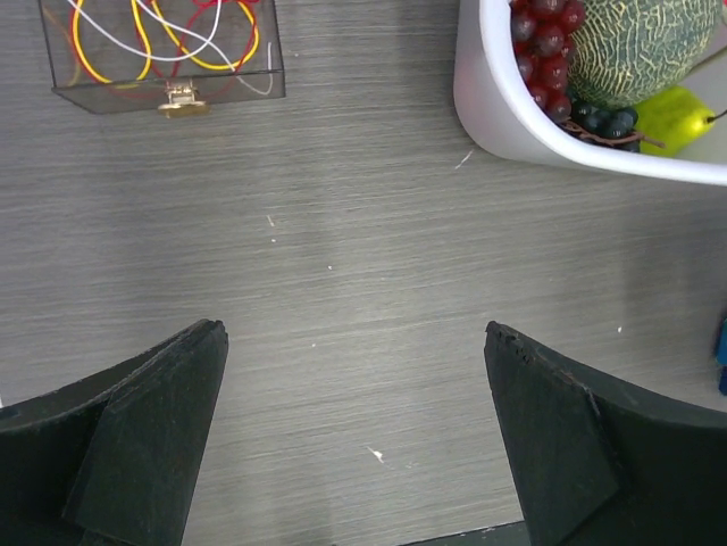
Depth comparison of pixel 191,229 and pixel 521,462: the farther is pixel 191,229.
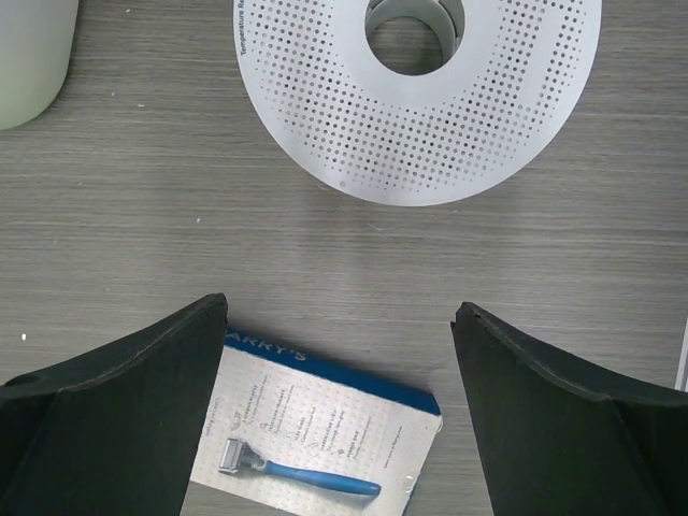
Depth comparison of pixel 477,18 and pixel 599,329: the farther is pixel 599,329.
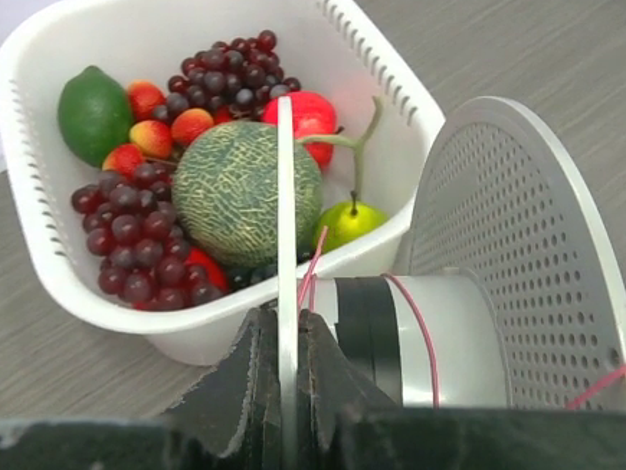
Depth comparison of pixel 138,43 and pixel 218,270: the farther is pixel 138,43.
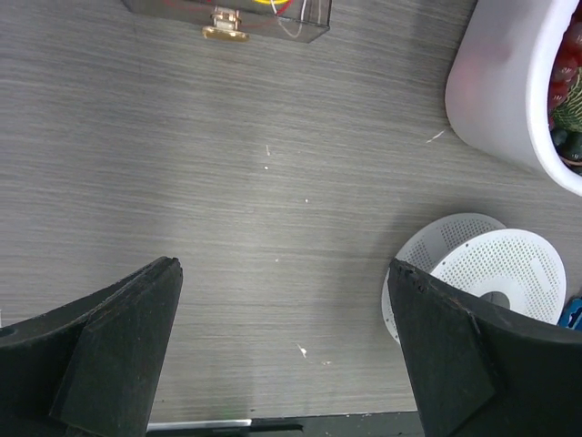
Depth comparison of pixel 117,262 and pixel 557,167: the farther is pixel 117,262.
